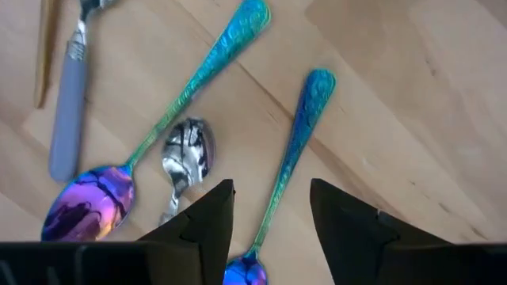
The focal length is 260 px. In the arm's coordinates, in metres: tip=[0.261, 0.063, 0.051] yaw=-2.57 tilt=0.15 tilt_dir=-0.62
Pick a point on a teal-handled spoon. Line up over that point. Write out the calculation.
Teal-handled spoon: at (297, 150)
Spot straight below the gripper: (273, 148)
Error right in the image ≈ 0.017 m
Error up in the image ≈ -0.001 m
Image right, in the arm's axes = (cos(yaw), sin(yaw)) = (cos(-2.57), sin(-2.57)) = (-0.841, -0.541)
Image up, in the arm's axes = (-sin(yaw), cos(yaw)) = (0.541, -0.841)
Move = error right × image right + error up × image up = 0.017 × (-0.841, -0.541) + (-0.001) × (0.541, -0.841) = (-0.015, -0.008) m
New position = tip + move = (0.261, 0.063) + (-0.015, -0.008) = (0.246, 0.055) m
Distance to move = √((-0.015)² + (-0.008)²) = 0.017 m
Lined up before the move (within 0.02 m)? 0.017 < 0.02, so yes
